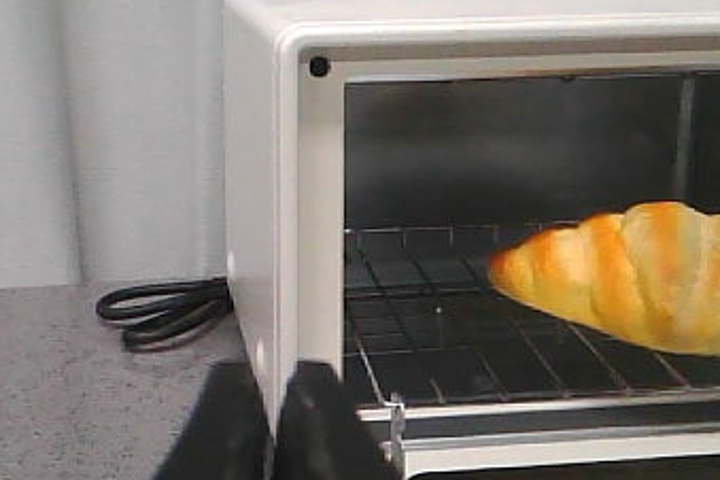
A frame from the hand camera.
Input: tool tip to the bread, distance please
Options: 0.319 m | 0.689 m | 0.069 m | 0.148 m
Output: 0.319 m
